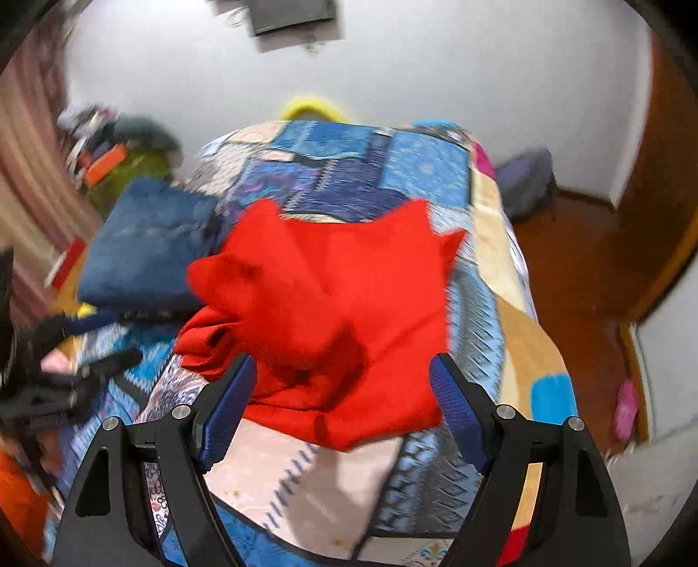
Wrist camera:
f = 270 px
Given the surface at (365, 472) and the surface at (526, 282), the farther one from the lens is the surface at (526, 282).
The depth of the surface at (323, 179) exceeds that of the surface at (376, 340) by 0.310 m.
For the surface at (422, 186) versus the surface at (526, 402), closer to the camera is the surface at (526, 402).
From where the picture was taken, the surface at (445, 259) is about 0.257 m away.
The direct distance between the surface at (323, 179) and the surface at (445, 259) works out to 0.376 m.
